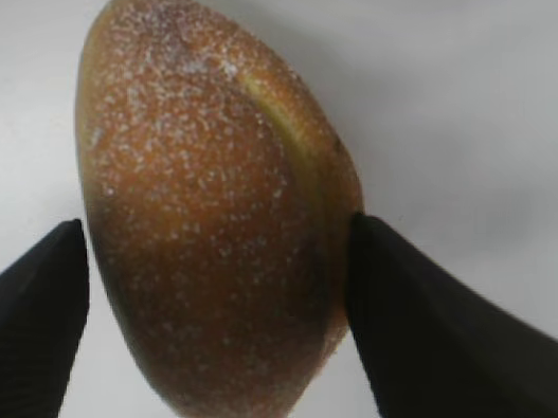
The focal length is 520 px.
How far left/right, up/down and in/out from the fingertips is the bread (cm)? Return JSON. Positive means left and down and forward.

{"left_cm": -0.1, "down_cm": -2.2, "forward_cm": -0.5}

